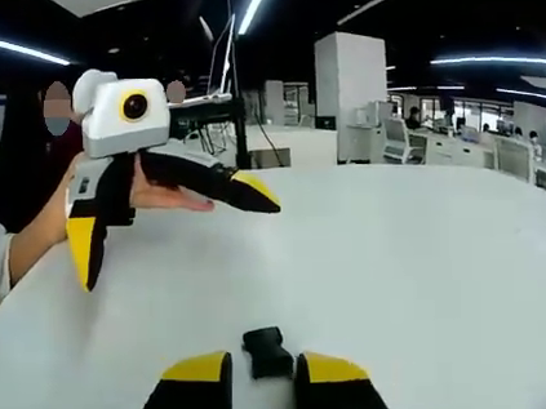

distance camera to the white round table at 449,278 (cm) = 17.6
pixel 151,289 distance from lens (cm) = 18.1
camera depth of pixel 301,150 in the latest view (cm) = 207.9
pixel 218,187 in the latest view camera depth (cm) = 23.5
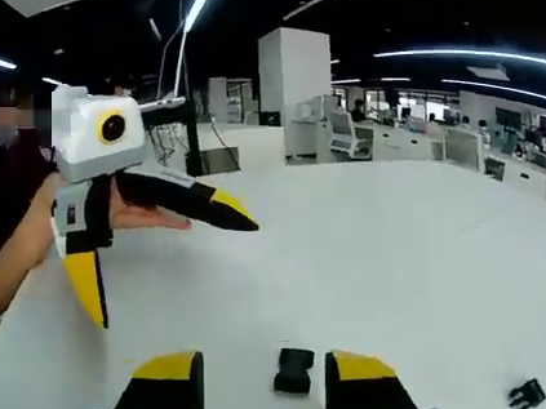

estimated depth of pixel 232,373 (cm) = 13.3
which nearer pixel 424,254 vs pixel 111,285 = pixel 111,285
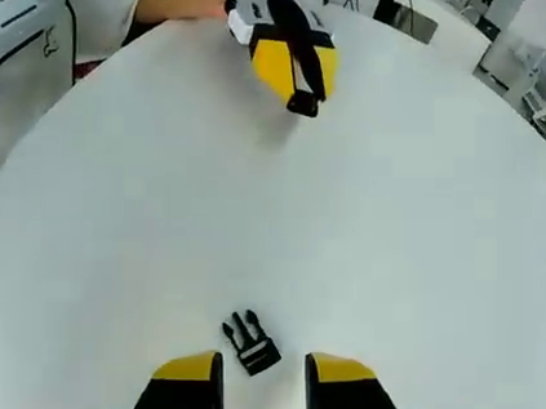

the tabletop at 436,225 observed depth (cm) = 19.2
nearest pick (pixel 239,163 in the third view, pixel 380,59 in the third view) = pixel 239,163 in the third view
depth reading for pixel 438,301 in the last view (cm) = 15.8
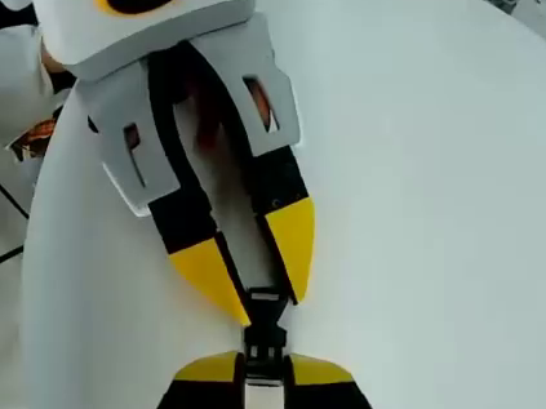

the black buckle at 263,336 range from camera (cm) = 12.3
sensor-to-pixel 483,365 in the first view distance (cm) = 9.4
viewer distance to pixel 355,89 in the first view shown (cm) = 439.4
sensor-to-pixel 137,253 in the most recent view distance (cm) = 14.2
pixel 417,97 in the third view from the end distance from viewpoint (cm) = 470.9
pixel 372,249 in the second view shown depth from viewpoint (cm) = 26.9
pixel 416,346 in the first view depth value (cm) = 11.9
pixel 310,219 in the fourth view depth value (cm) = 12.0
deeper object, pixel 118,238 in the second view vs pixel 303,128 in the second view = pixel 303,128 in the second view
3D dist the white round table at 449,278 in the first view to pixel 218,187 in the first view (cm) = 20.8
